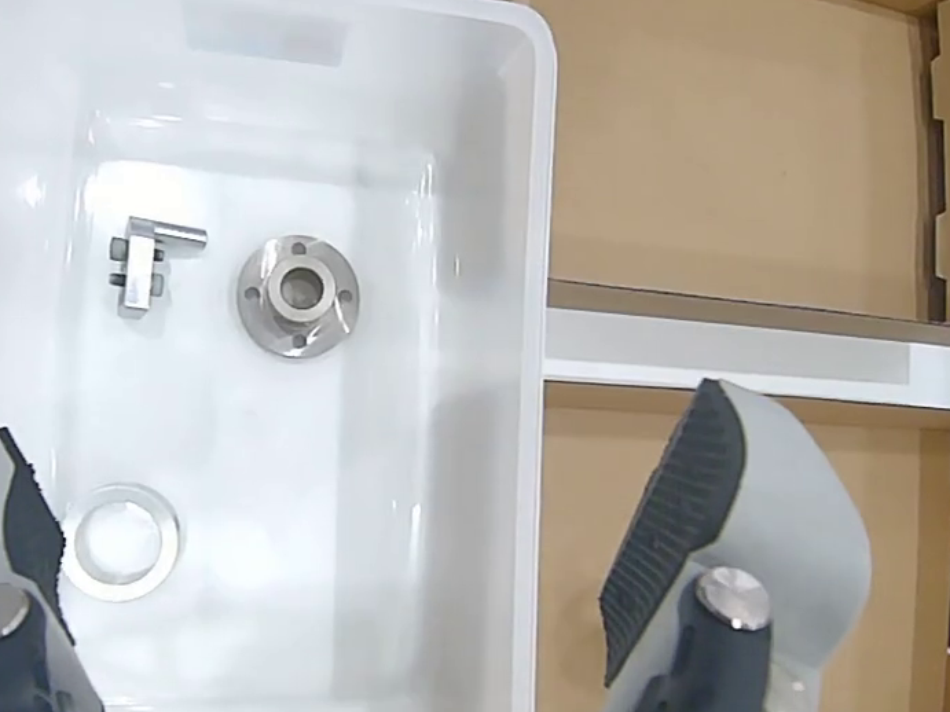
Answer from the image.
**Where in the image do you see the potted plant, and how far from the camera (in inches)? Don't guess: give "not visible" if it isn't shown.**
not visible

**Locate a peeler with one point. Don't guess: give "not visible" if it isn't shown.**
not visible

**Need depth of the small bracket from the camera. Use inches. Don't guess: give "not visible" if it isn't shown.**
11.3 inches.

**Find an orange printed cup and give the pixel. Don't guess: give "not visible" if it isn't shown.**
not visible

